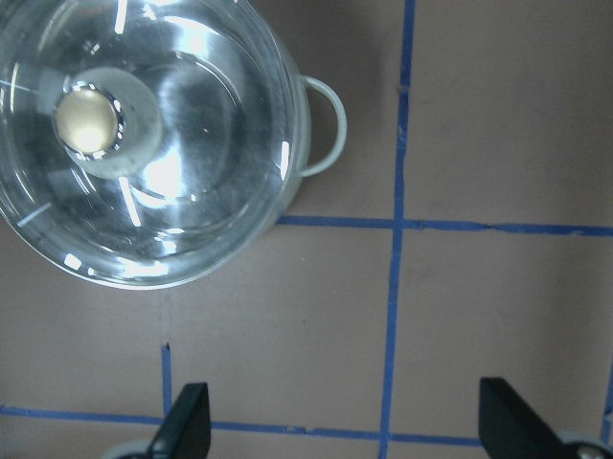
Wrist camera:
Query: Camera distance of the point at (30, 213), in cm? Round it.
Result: 34 centimetres.
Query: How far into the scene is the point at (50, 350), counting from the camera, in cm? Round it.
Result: 50 centimetres.
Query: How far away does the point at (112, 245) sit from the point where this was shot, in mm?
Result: 349 millimetres.
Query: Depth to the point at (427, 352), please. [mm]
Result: 474 millimetres.
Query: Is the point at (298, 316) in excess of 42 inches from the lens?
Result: Nope.
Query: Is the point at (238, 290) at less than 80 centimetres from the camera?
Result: Yep.
